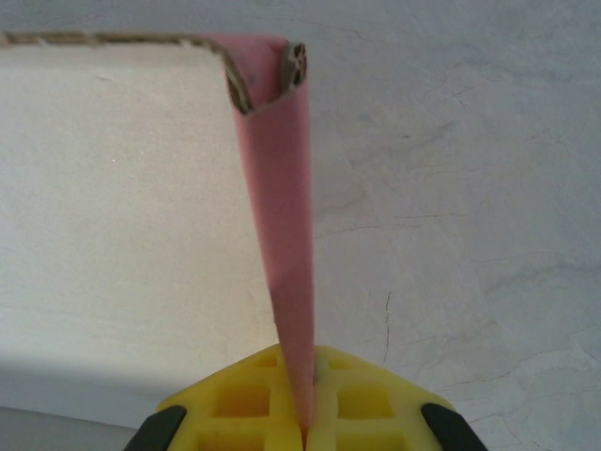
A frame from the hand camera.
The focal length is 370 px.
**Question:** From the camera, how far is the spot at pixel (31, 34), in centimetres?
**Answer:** Around 19.2 cm.

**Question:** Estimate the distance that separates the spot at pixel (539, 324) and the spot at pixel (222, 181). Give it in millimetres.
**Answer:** Approximately 264 mm.

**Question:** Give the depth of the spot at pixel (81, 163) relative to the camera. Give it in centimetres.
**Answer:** Somewhere near 18.4 cm.

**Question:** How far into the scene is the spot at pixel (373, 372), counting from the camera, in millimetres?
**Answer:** The depth is 75 mm.

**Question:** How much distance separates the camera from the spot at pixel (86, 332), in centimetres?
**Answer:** Approximately 18.0 cm.

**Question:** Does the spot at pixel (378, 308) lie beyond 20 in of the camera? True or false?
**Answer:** False.

